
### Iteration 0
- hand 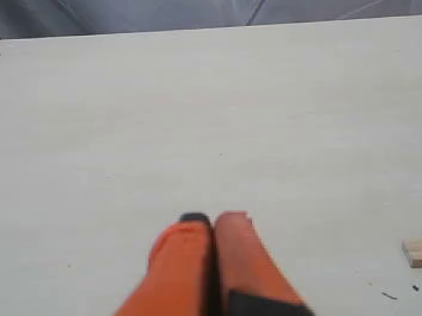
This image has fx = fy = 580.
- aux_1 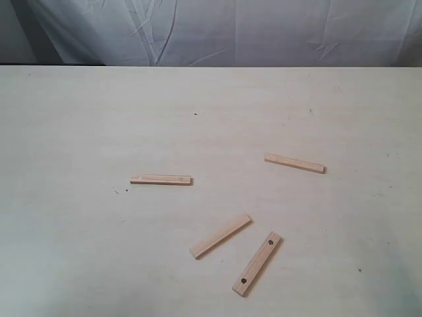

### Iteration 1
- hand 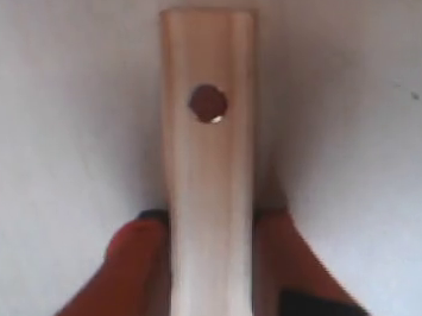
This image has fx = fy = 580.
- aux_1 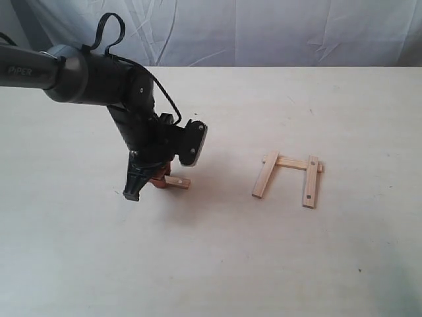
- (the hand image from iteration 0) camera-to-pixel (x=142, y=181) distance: 44.7 centimeters
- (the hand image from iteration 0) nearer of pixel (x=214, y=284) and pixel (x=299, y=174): pixel (x=214, y=284)
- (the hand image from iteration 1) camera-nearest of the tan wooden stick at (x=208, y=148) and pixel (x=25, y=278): the tan wooden stick at (x=208, y=148)
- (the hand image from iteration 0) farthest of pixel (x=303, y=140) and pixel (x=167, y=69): pixel (x=167, y=69)
